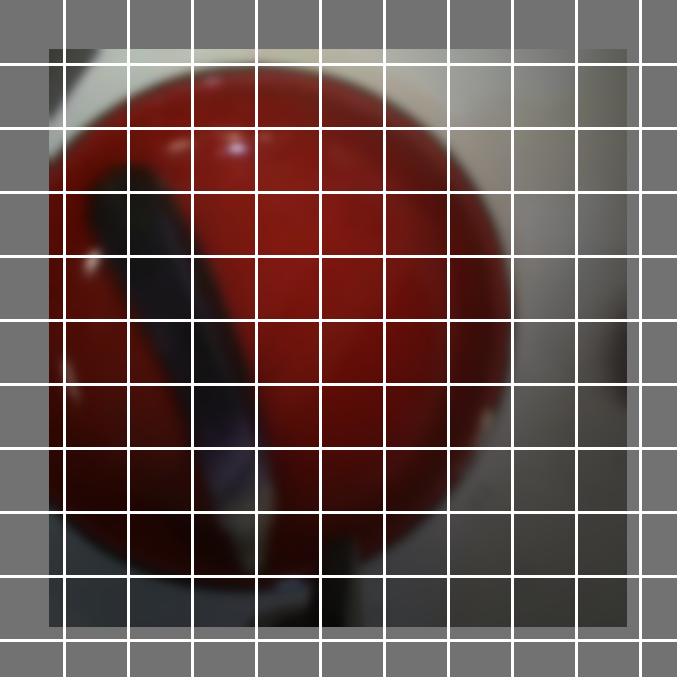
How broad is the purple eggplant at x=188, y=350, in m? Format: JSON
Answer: {"value_m": 0.037}
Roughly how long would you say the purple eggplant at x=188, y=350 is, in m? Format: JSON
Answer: {"value_m": 0.183}
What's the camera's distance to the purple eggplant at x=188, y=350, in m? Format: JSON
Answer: {"value_m": 0.403}
